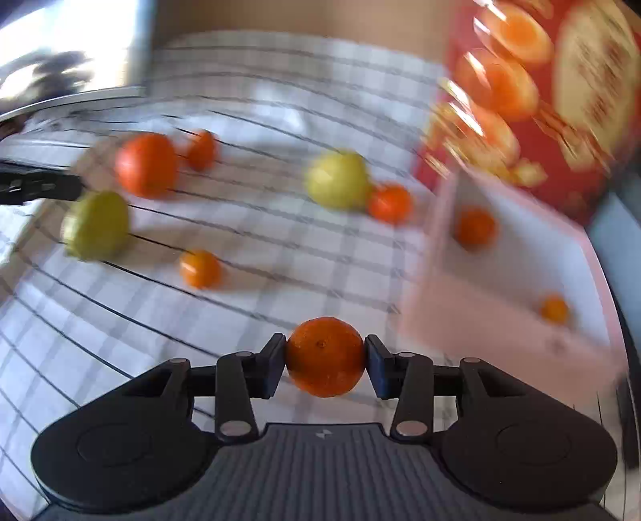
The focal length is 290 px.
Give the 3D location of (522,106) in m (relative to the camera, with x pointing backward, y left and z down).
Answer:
(-0.235, -0.216, -0.178)

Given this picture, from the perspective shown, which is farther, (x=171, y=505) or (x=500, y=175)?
(x=500, y=175)

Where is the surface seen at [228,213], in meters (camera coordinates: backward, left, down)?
(-0.280, 0.093, -0.055)

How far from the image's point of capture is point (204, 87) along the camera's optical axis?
1.174 feet

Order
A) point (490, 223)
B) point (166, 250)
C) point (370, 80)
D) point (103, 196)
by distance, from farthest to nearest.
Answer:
point (370, 80)
point (490, 223)
point (166, 250)
point (103, 196)

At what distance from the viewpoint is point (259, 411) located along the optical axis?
16.0cm

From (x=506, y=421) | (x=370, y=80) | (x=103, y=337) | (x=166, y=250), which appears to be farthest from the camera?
(x=370, y=80)

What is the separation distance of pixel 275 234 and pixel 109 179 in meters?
0.233

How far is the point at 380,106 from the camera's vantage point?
37.5 centimetres

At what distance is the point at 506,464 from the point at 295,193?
311mm

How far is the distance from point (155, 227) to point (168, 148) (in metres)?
0.082

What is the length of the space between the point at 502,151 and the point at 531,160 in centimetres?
3.7

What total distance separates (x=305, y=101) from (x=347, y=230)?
0.196m

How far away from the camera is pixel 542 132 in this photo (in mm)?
237

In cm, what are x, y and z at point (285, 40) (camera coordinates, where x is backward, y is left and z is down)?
(-33.7, 5.5, -33.1)

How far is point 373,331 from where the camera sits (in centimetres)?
21.1

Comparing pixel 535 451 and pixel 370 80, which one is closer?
pixel 535 451

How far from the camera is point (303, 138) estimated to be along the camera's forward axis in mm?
353

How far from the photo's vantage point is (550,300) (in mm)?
226

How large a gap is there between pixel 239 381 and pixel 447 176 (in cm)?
28.7

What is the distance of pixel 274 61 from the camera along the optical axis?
0.361 m

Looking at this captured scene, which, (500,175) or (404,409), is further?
(500,175)

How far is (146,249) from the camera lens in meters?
0.232
